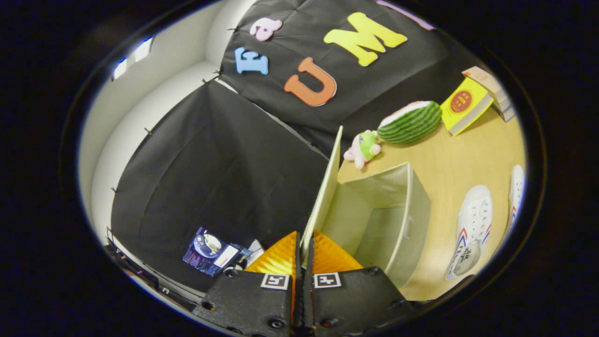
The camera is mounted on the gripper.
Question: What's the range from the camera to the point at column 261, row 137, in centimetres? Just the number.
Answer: 100.9

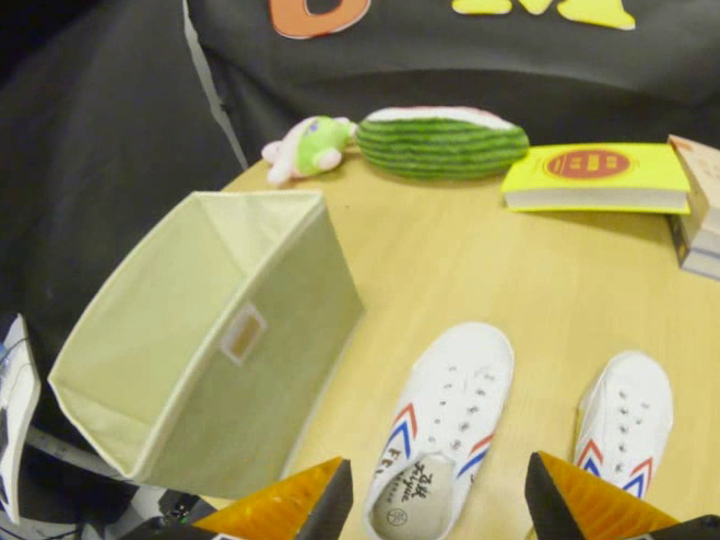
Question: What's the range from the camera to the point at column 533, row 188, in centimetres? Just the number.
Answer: 45.1

